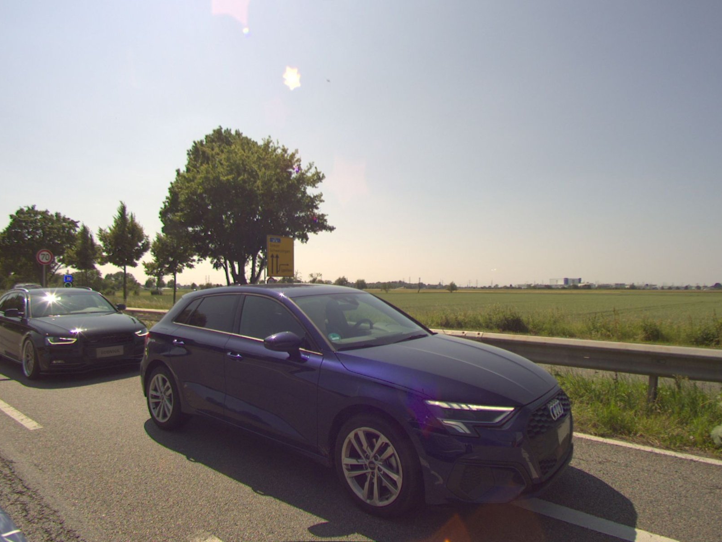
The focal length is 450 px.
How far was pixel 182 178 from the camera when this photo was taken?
27889mm

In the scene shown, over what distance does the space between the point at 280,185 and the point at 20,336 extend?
23.0 metres

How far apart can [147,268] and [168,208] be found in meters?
12.7

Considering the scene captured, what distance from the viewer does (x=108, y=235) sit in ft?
153

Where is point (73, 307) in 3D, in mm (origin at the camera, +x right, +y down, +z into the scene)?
(-5763, 712, 8610)

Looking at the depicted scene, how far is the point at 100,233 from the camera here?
45.8m

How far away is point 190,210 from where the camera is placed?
2767 centimetres

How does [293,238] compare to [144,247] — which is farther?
[144,247]

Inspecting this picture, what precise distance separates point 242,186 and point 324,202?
644cm

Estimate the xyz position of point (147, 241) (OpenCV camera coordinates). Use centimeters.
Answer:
(-2315, -310, 4718)

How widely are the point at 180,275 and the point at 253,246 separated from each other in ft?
55.2

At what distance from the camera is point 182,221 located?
29.7 m

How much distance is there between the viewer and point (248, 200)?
2525 cm

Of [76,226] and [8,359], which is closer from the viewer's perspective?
[8,359]

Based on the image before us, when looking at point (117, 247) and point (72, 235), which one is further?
point (72, 235)

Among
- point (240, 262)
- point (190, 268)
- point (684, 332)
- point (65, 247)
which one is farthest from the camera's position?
point (65, 247)

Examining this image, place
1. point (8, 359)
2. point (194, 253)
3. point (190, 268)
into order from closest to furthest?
point (8, 359), point (194, 253), point (190, 268)

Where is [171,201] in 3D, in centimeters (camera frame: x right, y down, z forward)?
(-1296, -459, 2968)

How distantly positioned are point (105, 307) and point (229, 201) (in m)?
18.6

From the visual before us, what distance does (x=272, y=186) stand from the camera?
28139mm

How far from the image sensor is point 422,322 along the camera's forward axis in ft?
14.4

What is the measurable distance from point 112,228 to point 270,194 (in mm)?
28157

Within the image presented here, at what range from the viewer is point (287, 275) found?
25.6 meters
